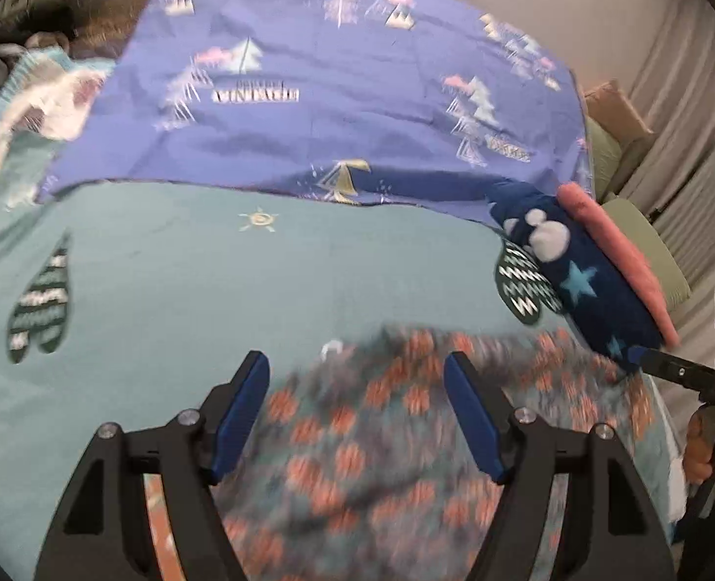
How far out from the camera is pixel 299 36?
1.695 feet

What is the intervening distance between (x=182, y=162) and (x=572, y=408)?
23.45 inches

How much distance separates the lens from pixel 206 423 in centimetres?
7.1

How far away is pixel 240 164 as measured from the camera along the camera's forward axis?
1.300 ft

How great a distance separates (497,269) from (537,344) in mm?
132

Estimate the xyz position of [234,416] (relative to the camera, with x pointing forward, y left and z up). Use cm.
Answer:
(7.8, 3.6, -3.7)

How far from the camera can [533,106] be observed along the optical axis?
71.3 cm

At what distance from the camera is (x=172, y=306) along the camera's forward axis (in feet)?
0.717

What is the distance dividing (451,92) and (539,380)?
67.6cm

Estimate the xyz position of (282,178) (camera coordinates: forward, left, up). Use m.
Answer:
(0.392, 0.104, 0.155)

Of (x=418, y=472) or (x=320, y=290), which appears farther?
(x=320, y=290)

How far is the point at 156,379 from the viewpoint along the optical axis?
18.6cm

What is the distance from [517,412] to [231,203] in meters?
0.319

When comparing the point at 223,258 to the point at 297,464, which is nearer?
the point at 297,464

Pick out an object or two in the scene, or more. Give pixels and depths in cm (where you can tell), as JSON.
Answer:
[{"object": "purple printed sheet", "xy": [344, 98], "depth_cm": 50.1}, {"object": "teal bedsheet", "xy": [197, 275], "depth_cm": 23.7}, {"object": "quilt", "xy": [40, 98]}]

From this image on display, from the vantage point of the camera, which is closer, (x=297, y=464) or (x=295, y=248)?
(x=297, y=464)

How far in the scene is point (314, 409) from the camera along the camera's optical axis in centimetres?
17.4

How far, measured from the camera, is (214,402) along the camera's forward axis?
8.1 cm
